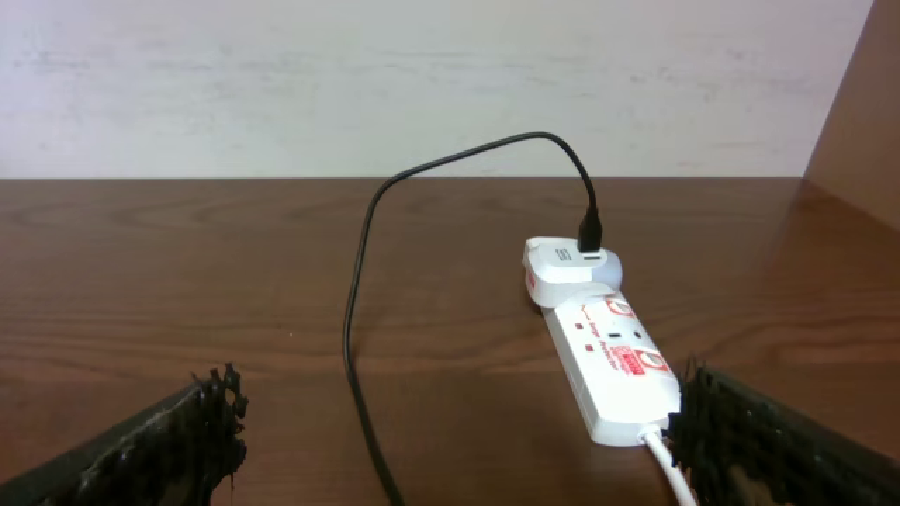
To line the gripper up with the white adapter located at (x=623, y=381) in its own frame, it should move 11.0 cm right and 12.1 cm down.
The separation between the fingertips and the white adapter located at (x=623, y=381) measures 22.4 cm.
